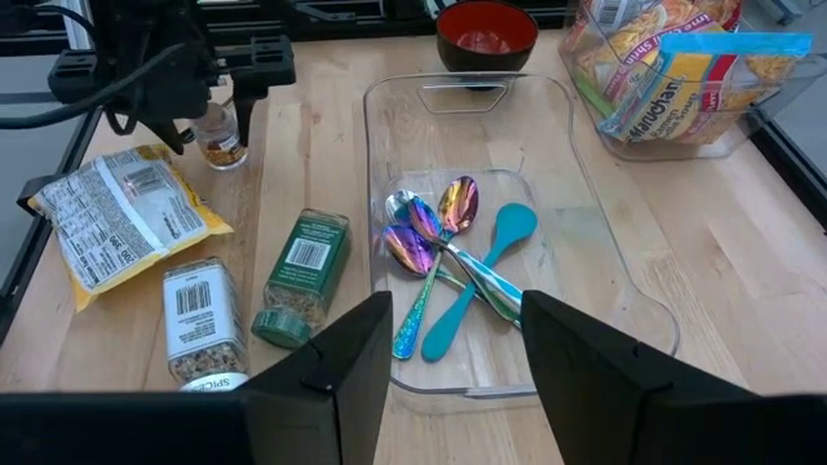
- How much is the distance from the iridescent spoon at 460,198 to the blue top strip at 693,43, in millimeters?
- 225 mm
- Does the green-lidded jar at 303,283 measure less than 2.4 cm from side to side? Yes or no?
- No
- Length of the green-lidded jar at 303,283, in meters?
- 0.108 m
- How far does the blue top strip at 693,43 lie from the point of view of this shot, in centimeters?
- 33.4 cm
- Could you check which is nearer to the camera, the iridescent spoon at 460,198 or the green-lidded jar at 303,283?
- The green-lidded jar
